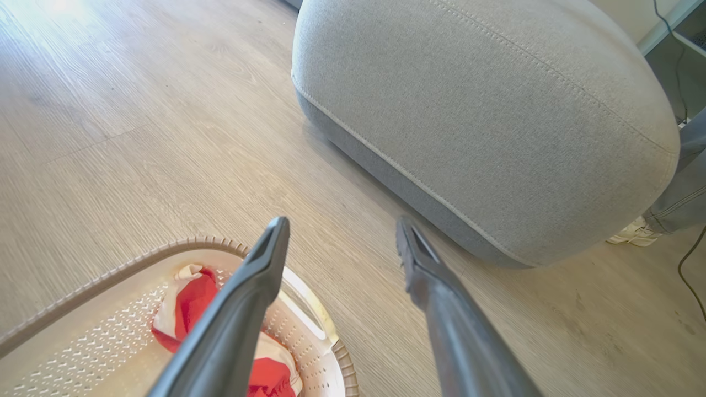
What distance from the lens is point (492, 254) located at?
1.438 ft

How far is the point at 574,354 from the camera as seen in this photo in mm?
471

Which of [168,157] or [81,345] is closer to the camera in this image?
[81,345]

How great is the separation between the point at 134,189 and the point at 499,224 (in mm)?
561

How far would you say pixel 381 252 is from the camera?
48.3cm

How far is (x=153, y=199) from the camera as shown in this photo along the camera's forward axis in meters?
0.42

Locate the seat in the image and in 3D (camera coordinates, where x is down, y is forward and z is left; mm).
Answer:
(485, 122), at (-85, 336, -171)

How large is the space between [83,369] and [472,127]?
0.49 m

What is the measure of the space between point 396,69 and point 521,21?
0.509 feet

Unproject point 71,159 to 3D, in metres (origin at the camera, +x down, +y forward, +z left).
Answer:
(-0.048, 0.415, 0.445)

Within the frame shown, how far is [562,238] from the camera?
36.0cm

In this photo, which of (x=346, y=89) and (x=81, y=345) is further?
(x=346, y=89)

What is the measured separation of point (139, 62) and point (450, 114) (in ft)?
2.19

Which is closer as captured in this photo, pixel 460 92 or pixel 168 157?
pixel 460 92

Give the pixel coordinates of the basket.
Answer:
(96,328)

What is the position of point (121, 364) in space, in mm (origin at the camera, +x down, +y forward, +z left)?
(184, 271, 240)

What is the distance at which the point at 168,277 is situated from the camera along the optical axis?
25.3cm

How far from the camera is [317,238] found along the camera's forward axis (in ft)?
1.52

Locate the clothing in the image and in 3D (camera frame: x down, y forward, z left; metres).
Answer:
[190, 303], at (0.113, 0.264, 0.158)

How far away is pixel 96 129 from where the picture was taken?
457 millimetres
